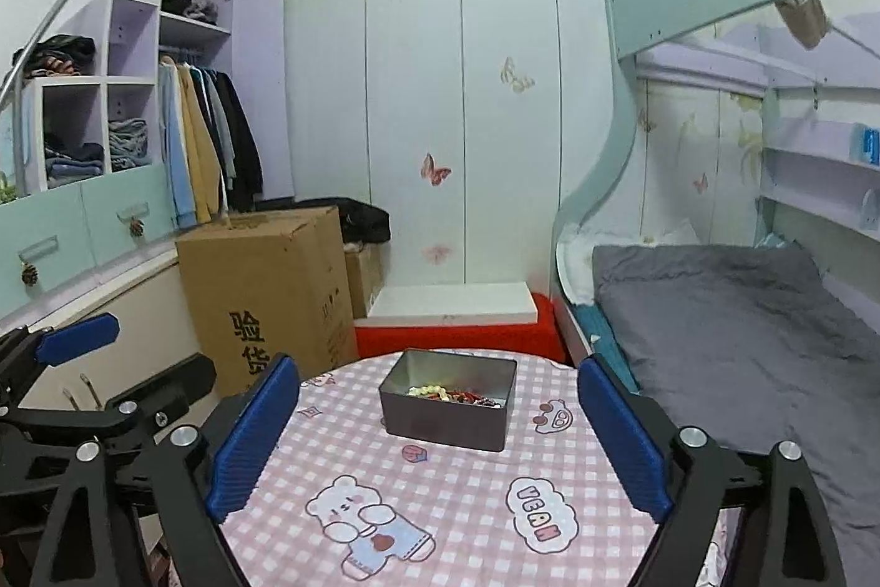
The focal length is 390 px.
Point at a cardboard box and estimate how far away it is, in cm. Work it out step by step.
Pixel: (363, 262)
Edge pixels: (363, 245), (366, 315)
Size in pixels = √((366 - 363)² + (315 - 245)²) = 70 px
True size ≈ 25.9 cm
Depth = focal length × true size / size in pixels = 390 × 25.9 / 70 = 144.3 cm
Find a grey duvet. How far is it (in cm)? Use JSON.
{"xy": [738, 338], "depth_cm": 81.1}
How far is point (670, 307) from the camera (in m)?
1.03
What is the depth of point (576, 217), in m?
1.53
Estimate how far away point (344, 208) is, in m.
1.32
